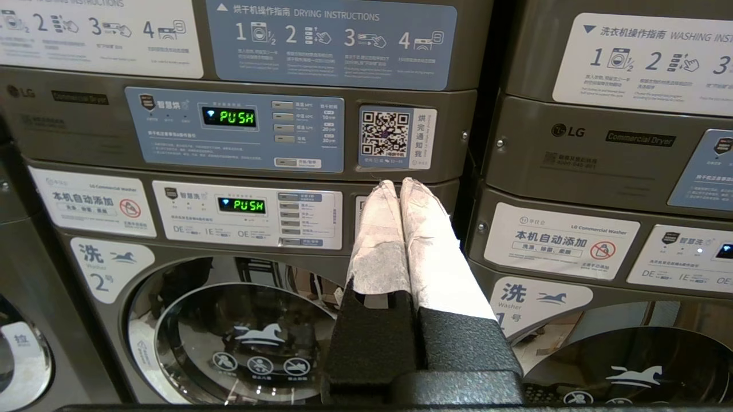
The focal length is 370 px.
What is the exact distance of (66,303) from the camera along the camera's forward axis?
0.74m

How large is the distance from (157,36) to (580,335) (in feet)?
2.53

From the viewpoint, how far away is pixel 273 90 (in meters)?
0.46

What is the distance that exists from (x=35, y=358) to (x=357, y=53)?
0.93 metres

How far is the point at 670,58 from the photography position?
40.1cm

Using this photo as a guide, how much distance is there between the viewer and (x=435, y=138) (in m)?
0.49

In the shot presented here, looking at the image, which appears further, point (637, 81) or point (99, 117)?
point (99, 117)

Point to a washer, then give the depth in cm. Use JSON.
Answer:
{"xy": [229, 332], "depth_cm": 72.2}

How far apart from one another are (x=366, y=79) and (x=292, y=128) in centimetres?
11.4

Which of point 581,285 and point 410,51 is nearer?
point 410,51

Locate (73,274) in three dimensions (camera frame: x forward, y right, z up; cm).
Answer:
(72.5, -57.2, -13.4)

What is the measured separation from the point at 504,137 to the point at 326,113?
0.23 metres

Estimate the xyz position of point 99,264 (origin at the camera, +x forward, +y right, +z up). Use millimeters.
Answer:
(634, -455, -99)

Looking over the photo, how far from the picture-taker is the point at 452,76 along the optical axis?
17.90 inches

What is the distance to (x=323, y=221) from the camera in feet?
1.84

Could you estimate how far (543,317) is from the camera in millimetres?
611

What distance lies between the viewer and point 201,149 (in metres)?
0.51

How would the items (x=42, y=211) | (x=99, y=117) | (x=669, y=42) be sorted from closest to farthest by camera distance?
(x=669, y=42), (x=99, y=117), (x=42, y=211)
